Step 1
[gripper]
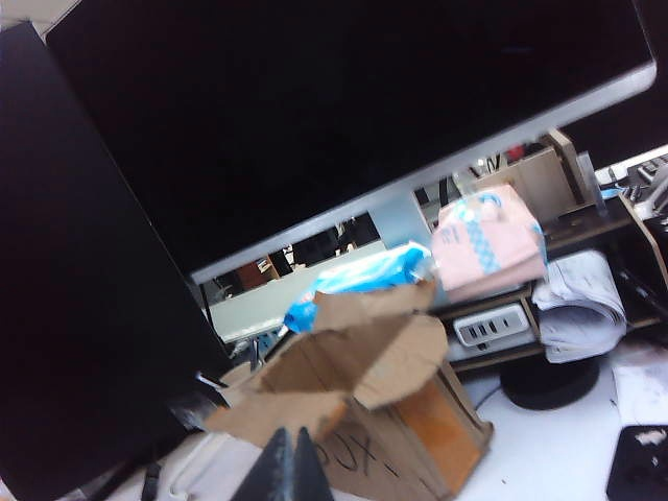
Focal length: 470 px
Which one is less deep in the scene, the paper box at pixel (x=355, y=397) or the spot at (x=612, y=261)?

the paper box at pixel (x=355, y=397)

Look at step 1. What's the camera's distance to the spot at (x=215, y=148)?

25.4in

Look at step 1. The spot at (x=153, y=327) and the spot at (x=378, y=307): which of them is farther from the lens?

the spot at (x=153, y=327)

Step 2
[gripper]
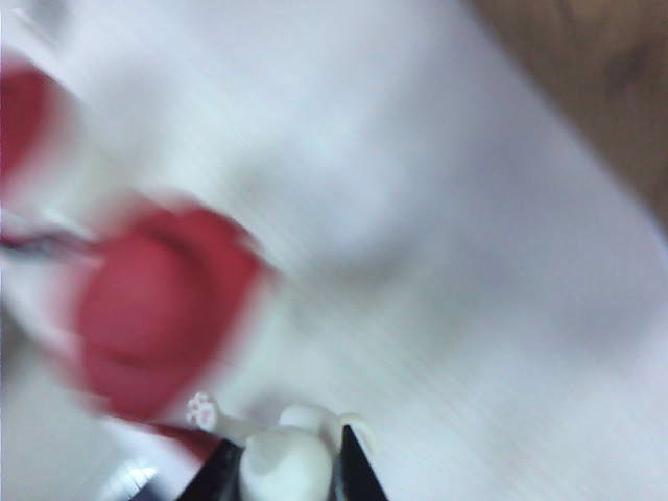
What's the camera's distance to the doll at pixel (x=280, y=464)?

3.4in

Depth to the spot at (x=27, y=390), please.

8.3in

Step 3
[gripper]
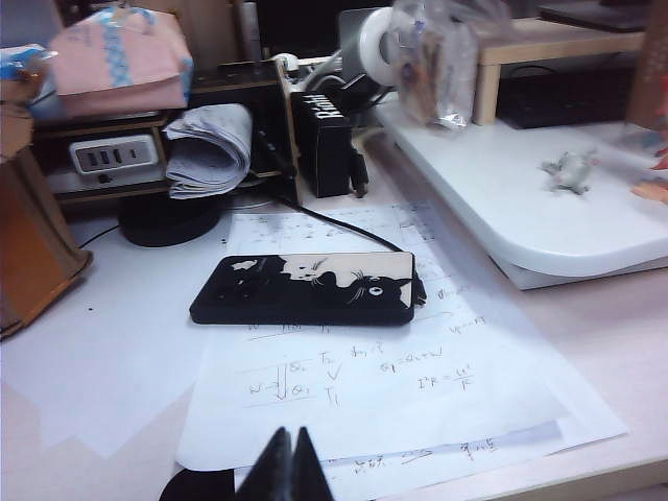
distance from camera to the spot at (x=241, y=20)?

23.5in

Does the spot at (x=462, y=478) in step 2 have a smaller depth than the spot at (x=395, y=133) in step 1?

yes

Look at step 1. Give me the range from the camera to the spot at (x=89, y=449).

28.5in

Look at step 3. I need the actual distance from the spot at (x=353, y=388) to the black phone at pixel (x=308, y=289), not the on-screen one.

3.6in

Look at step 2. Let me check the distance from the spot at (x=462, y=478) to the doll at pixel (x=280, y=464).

4.0in

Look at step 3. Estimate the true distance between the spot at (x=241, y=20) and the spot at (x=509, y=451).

22.2in

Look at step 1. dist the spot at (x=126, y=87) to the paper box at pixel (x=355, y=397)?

21.1in

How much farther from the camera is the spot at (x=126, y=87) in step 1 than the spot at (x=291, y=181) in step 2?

17.4in

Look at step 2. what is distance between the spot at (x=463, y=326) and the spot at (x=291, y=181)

3.9in

